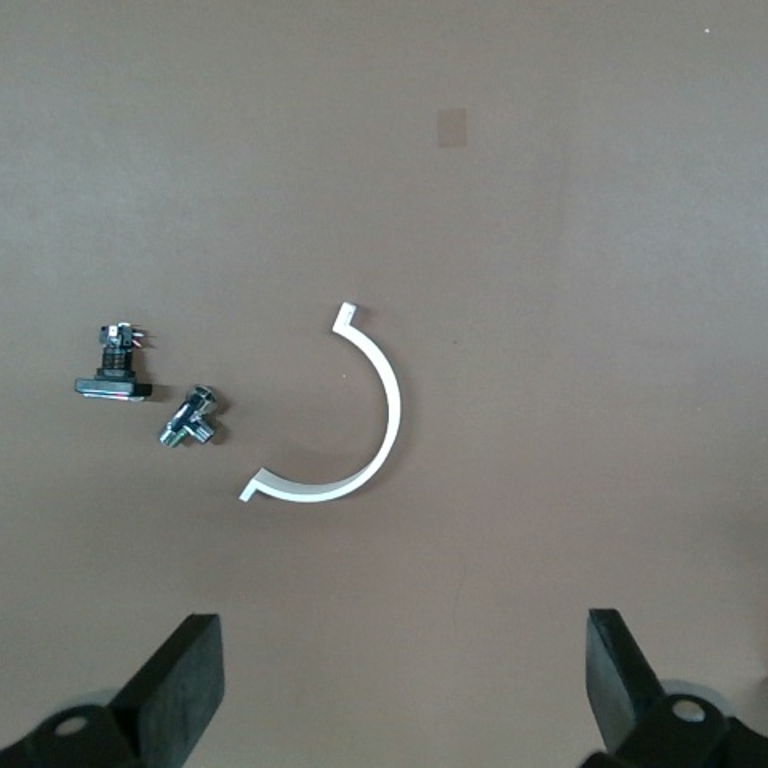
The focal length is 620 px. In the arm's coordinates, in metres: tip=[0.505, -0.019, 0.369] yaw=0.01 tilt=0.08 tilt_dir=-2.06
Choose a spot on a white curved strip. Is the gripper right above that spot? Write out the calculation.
White curved strip: at (266, 480)
Going straight down, the gripper lands at: (451, 393)
Offset right in the image ≈ -0.164 m
Offset up in the image ≈ -0.073 m
Image right, in the arm's axes = (cos(yaw), sin(yaw)) = (cos(0.01), sin(0.01)) = (1.000, 0.010)
Image up, in the arm's axes = (-sin(yaw), cos(yaw)) = (-0.010, 1.000)
Move = offset right * image right + offset up * image up = -0.164 * (1.000, 0.010) + (-0.073) * (-0.010, 1.000) = (-0.163, -0.075) m
Target = tip + move = (0.505, -0.019) + (-0.163, -0.075) = (0.342, -0.094) m
Distance to move = sqrt((-0.163)^2 + (-0.075)^2) = 0.179 m
Lined up (within 0.02 m)? 0.179 >= 0.02, so no
